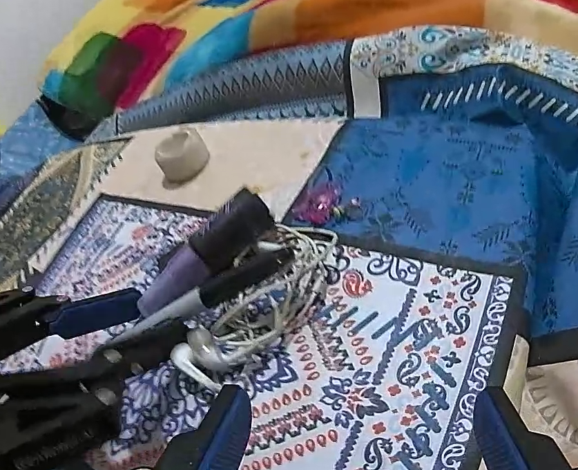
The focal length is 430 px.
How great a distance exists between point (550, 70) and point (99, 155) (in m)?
0.420

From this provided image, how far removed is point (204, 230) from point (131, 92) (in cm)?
47.6

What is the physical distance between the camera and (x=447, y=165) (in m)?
0.239

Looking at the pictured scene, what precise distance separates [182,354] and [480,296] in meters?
0.141

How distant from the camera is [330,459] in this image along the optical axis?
15.2cm

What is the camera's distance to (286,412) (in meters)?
0.171

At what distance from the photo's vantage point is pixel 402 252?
0.207 m

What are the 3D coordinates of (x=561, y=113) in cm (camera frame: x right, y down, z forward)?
(19.2, -9.6, 25.5)

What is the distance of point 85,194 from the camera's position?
0.359 meters

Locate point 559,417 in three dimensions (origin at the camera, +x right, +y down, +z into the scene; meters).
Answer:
(0.119, 0.080, 0.149)

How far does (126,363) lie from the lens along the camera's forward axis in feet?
0.535

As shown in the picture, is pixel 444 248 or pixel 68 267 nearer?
pixel 444 248

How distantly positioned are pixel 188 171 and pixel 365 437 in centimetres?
22.4

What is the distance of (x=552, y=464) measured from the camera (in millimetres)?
66

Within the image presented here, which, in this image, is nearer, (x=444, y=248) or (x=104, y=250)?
(x=444, y=248)

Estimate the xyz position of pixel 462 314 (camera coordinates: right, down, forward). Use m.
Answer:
(0.076, 0.034, 0.174)

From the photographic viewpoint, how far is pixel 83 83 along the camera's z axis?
0.623 meters

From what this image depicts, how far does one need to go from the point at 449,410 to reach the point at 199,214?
19.6 centimetres

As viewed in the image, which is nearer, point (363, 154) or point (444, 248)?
point (444, 248)

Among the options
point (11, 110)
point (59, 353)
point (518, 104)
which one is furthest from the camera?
point (11, 110)

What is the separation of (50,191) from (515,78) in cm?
45.0

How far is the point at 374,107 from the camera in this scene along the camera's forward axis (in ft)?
1.140

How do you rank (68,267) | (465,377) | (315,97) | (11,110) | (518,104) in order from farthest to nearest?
(11,110) > (315,97) > (68,267) > (518,104) > (465,377)
